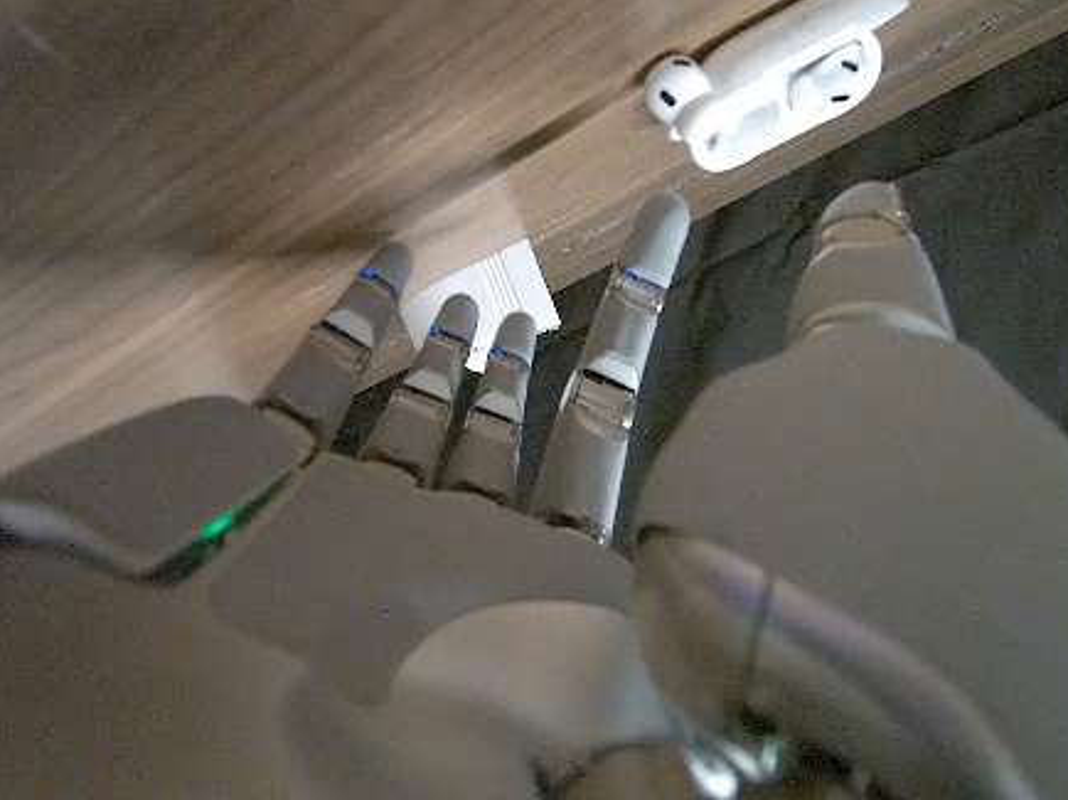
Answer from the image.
Judging from the image, the case is about 2.6 in long.
